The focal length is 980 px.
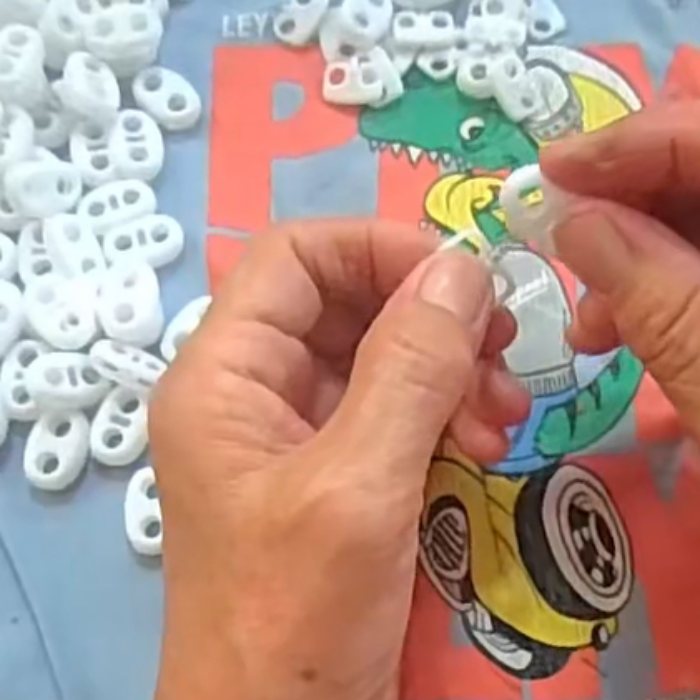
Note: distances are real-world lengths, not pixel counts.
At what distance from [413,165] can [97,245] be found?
0.094 m

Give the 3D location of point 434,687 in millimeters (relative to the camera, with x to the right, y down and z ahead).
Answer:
(21, 83, 236)

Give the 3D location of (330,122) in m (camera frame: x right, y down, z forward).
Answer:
(-0.006, -0.068, 0.300)

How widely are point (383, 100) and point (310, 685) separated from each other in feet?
0.600

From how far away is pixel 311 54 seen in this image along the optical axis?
0.307 metres

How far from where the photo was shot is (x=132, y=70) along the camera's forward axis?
0.300 meters

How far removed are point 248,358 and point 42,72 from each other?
0.136 m

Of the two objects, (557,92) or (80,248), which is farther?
(557,92)

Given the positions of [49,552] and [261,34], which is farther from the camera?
[261,34]

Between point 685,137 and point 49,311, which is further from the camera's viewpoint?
point 49,311

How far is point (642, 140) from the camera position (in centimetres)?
18.9

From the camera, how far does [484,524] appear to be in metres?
0.254

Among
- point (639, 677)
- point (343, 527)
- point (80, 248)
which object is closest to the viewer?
point (343, 527)

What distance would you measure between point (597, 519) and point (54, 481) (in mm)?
144

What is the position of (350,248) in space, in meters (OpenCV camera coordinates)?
(0.000, -0.022, 0.220)

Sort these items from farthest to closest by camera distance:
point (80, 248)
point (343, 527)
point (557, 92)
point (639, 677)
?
point (557, 92)
point (80, 248)
point (639, 677)
point (343, 527)

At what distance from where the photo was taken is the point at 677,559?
251 mm

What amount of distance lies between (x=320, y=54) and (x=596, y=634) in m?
0.188

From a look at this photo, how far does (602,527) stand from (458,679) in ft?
0.183

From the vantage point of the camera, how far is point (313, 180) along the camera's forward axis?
293 mm

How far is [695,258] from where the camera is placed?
19.3 centimetres

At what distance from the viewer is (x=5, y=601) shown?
24.8cm

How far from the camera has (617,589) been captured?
249 mm
